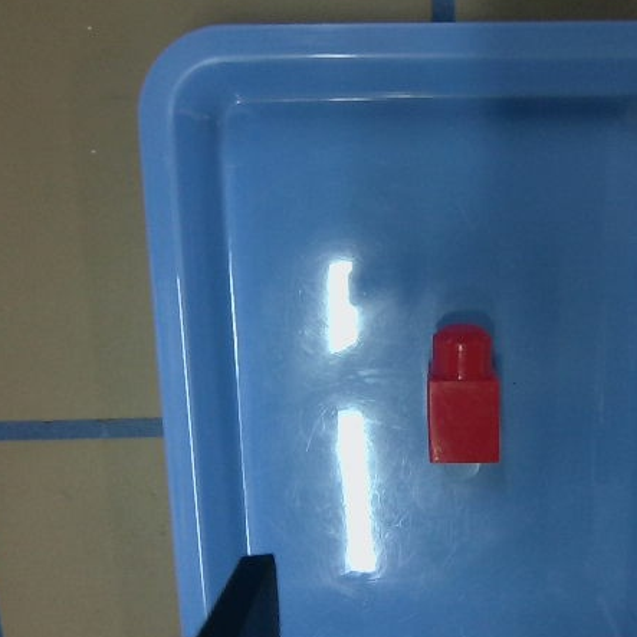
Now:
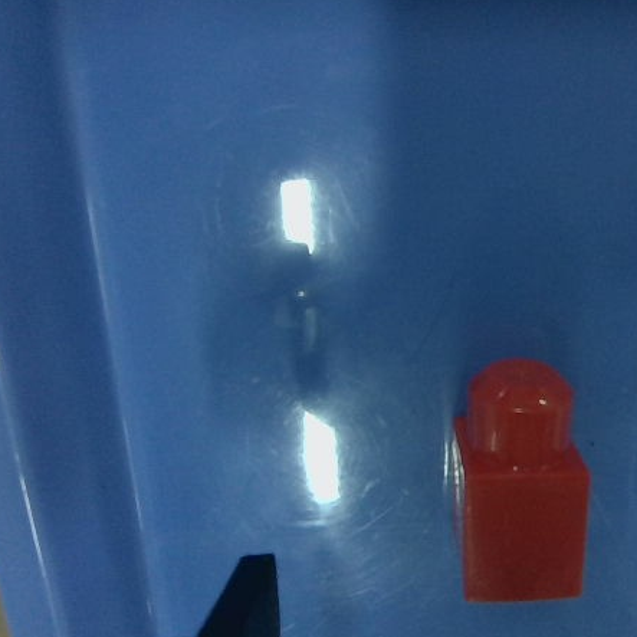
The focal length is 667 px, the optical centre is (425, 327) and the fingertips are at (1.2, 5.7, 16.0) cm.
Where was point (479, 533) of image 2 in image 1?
[437, 418]
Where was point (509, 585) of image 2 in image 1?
[455, 452]
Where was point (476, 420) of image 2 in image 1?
[436, 356]
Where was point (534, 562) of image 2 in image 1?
[469, 438]
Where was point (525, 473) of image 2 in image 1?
[462, 383]
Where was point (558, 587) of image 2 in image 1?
[484, 454]
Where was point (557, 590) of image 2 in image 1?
[484, 456]
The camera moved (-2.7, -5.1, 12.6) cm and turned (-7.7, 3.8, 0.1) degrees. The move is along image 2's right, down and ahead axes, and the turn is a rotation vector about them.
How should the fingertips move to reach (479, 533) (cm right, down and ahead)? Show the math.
Match in image 1: (437, 418)
Lens distortion: small
With the camera's turn undone = (437, 418) rotated by (7.7, -3.8, -0.1) degrees = (393, 328)
Parallax in y = 328 − 533 = -205 px
Pixels from centre = 328 − 327 = 1 px
Depth = (focal length × move down − pixels from centre × move ahead) ÷ parallax = (667 × (-5.1) − 1 × 12.6) ÷ (-205) = (-3401.7 − 12.6) ÷ (-205) = -3414.3 ÷ (-205) = 16.7 cm
Right of the camera = (x − centre x) × depth ÷ focal length = (479 − 425) × 16.7 ÷ 667 = 1.4 cm
Down from the camera = (y − centre y) × depth ÷ focal length = (533 − 327) × 16.7 ÷ 667 = 5.2 cm
Offset = (right, down, depth) − fingertips = (1.4, 5.2, 16.7) − (1.2, 5.7, 16.0) = (0.2, -0.5, 0.7) cm
If I closed now, would that point be between the fingertips? maybe
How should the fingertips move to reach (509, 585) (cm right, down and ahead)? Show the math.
Match in image 1: (455, 452)
Lens distortion: small
With the camera's turn undone = (455, 452) rotated by (7.7, -3.8, -0.1) degrees = (411, 361)
Parallax in y = 361 − 585 = -224 px
Pixels from centre = 361 − 327 = 34 px
Depth = (focal length × move down − pixels from centre × move ahead) ÷ parallax = (667 × (-5.1) − 34 × 12.6) ÷ (-224) = (-3401.7 − 428.4) ÷ (-224) = -3830.1 ÷ (-224) = 17.1 cm
Right of the camera = (x − centre x) × depth ÷ focal length = (509 − 425) × 17.1 ÷ 667 = 2.2 cm
Down from the camera = (y − centre y) × depth ÷ focal length = (585 − 327) × 17.1 ÷ 667 = 6.6 cm
Offset = (right, down, depth) − fingertips = (2.2, 6.6, 17.1) − (1.2, 5.7, 16.0) = (1.0, 0.9, 1.1) cm
If I closed now, would that point be between the fingertips? maybe
